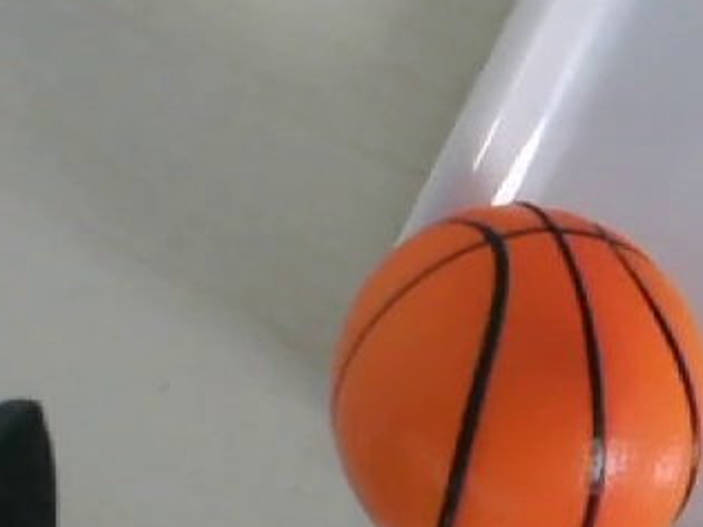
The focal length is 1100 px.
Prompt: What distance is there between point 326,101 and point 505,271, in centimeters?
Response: 8.3cm

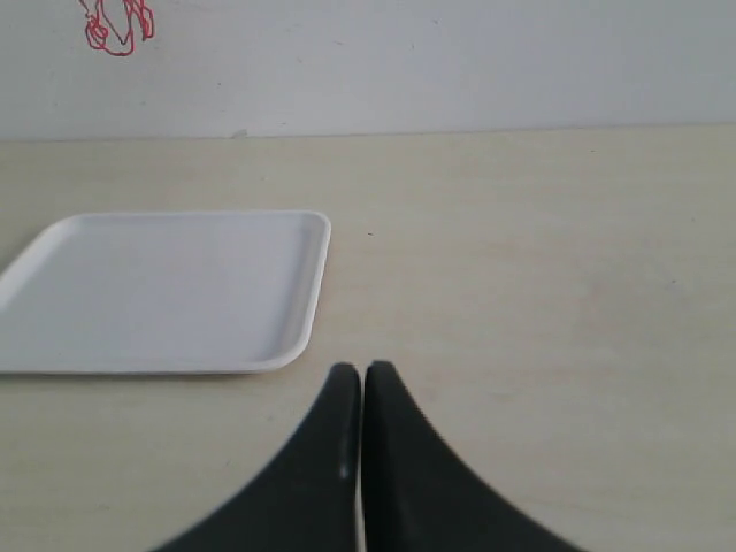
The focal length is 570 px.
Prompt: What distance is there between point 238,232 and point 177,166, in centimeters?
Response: 18.3cm

